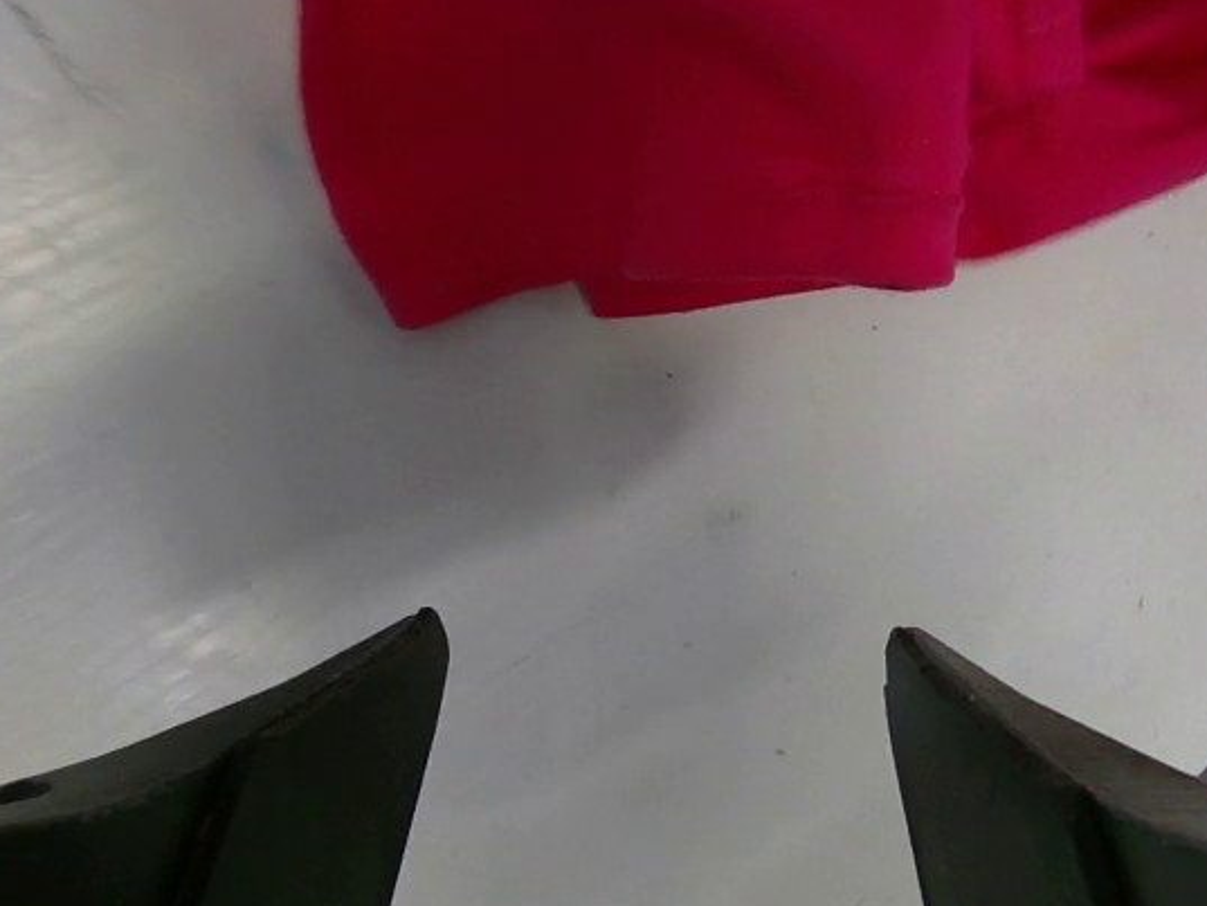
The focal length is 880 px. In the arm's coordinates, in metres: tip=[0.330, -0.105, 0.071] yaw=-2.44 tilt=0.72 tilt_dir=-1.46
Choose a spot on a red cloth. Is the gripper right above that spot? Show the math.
Red cloth: at (673, 151)
Spot straight below the gripper: (557, 544)
Gap right in the image ≈ 0.006 m
Gap up in the image ≈ 0.078 m
Image right, in the arm's axes = (cos(yaw), sin(yaw)) = (cos(-2.44), sin(-2.44)) = (-0.764, -0.645)
Image up, in the arm's axes = (-sin(yaw), cos(yaw)) = (0.645, -0.764)
Move = gap right * image right + gap up * image up = 0.006 * (-0.764, -0.645) + 0.078 * (0.645, -0.764) = (0.046, -0.063) m
New position = tip + move = (0.330, -0.105) + (0.046, -0.063) = (0.376, -0.168) m
Length of the move = sqrt(0.046^2 + (-0.063)^2) = 0.078 m
Lined up (within 0.02 m)? 0.078 >= 0.02, so no
